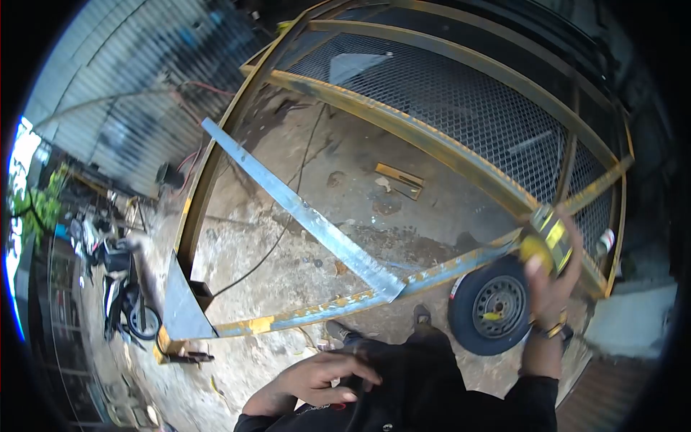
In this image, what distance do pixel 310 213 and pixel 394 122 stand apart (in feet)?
1.344

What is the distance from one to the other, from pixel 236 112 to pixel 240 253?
1175 millimetres

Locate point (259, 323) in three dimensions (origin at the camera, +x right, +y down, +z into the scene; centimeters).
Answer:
(-18.9, 21.6, 42.4)

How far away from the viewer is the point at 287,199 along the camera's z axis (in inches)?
15.63

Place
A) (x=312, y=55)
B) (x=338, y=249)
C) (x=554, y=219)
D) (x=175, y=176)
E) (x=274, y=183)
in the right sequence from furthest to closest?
(x=175, y=176), (x=312, y=55), (x=274, y=183), (x=338, y=249), (x=554, y=219)

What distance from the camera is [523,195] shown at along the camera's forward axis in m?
0.426

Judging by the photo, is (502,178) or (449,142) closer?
(502,178)

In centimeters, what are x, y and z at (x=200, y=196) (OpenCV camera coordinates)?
(-50.2, -9.7, 64.2)

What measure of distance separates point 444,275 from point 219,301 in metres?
1.746

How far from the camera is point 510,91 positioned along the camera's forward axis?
597mm

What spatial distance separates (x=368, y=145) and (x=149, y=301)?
8.840 feet

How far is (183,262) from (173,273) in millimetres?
54

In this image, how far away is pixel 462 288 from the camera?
41.24 inches

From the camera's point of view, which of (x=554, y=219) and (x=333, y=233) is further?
(x=333, y=233)

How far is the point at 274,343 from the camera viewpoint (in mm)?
1352

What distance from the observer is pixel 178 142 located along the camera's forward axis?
5.683 ft

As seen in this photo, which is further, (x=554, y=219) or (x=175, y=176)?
(x=175, y=176)

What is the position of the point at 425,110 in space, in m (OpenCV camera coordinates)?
(0.275, -0.392, 0.656)

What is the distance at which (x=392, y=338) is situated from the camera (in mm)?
1212

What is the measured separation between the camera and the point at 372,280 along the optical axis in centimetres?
32.5

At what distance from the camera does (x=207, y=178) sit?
66.0 cm

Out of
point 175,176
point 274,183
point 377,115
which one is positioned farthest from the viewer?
point 175,176

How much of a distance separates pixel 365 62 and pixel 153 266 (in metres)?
2.845
